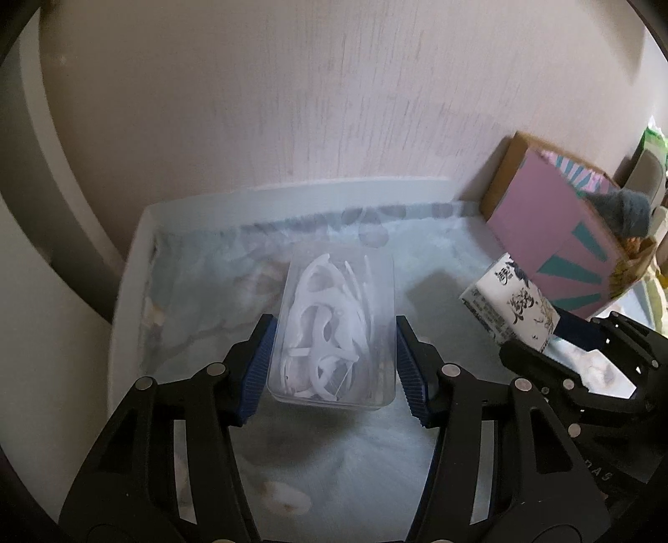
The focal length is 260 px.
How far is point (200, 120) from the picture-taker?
0.407 ft

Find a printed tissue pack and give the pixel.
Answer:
(509,311)

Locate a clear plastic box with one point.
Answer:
(334, 326)

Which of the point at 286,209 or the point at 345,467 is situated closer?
the point at 345,467

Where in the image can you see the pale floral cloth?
(201,293)

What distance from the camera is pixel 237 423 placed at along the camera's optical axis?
6.5cm

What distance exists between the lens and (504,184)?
0.695 ft

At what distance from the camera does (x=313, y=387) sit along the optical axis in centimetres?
10.6

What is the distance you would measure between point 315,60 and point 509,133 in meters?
0.21

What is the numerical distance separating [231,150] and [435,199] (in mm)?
195

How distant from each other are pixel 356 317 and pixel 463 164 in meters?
0.20

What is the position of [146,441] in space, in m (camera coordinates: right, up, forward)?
(-0.051, -0.047, 0.043)

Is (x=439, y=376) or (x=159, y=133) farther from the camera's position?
(x=159, y=133)

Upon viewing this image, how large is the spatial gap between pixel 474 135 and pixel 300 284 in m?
0.21

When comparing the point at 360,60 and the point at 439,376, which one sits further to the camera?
the point at 360,60

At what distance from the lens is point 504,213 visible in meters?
0.22

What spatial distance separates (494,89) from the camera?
15.4cm

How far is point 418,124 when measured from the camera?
0.17m

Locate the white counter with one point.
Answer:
(125,301)

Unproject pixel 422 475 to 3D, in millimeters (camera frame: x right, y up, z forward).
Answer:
(53, -125, 110)

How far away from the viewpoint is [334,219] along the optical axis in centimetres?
21.9
